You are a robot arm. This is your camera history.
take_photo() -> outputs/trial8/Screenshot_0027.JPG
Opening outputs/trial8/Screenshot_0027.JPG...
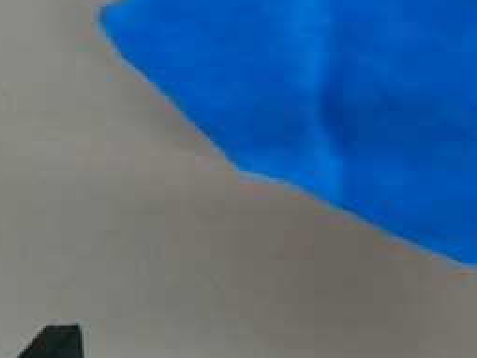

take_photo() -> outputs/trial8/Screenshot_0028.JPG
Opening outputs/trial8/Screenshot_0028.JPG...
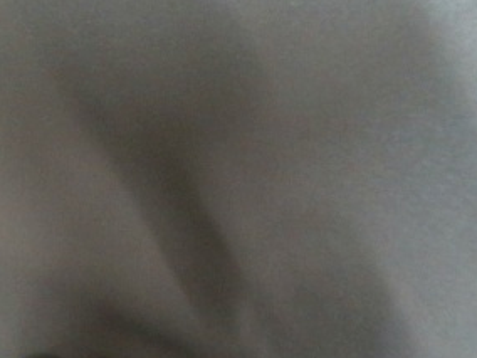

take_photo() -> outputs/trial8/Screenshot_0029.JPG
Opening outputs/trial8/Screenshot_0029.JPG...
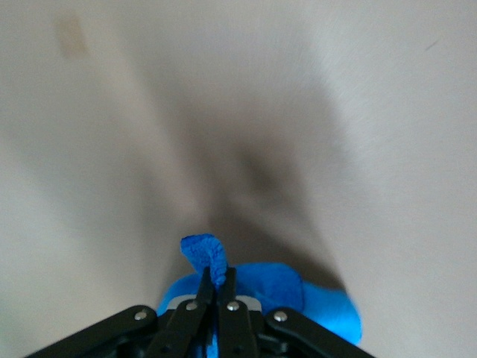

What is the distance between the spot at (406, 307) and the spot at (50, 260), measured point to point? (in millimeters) 332 mm.
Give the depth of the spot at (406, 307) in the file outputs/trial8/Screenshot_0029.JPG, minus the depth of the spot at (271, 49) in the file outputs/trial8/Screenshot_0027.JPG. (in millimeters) -148 mm.
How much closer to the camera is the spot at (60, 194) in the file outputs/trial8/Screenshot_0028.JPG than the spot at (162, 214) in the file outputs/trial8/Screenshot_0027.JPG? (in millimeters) 298 mm.
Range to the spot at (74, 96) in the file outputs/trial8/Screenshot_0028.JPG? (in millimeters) 157 mm.
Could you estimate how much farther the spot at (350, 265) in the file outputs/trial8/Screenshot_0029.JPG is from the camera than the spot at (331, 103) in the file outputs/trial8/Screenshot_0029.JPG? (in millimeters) 32 mm.
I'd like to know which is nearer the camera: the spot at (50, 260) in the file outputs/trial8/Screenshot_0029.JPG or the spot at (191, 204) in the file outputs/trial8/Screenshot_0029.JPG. The spot at (191, 204) in the file outputs/trial8/Screenshot_0029.JPG.
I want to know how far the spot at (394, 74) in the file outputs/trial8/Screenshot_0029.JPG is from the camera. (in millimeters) 195 mm.
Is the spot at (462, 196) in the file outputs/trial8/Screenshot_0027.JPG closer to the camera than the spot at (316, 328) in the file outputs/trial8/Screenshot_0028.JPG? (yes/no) No.
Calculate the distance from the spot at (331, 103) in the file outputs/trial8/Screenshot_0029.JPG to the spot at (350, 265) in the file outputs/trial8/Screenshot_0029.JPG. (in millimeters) 132 mm.
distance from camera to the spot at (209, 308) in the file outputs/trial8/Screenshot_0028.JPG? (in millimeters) 169 mm.
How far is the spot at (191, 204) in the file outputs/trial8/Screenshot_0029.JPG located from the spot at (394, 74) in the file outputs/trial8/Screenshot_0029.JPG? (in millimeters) 180 mm.
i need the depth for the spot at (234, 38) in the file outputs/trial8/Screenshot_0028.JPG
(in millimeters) 153 mm.
